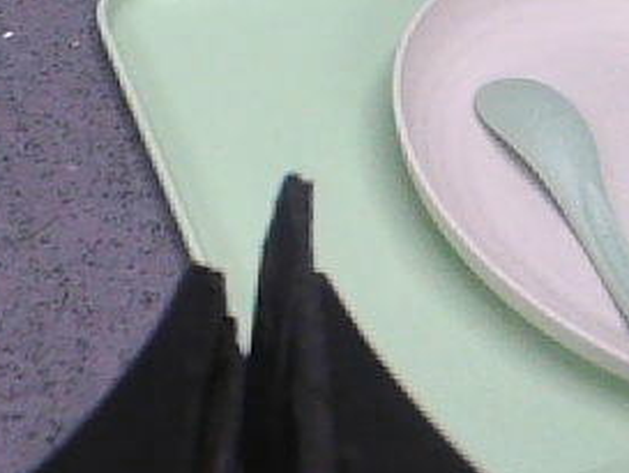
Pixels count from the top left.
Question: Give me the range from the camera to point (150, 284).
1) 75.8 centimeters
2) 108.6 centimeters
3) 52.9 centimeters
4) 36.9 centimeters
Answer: 4

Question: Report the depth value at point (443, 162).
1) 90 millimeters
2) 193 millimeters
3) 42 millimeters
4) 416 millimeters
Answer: 4

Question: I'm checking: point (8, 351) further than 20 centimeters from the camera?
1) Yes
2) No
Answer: 1

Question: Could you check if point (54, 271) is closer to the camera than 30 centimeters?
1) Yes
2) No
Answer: 2

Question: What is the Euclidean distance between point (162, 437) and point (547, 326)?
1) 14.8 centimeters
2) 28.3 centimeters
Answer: 2

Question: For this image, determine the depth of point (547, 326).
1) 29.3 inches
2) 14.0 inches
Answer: 2

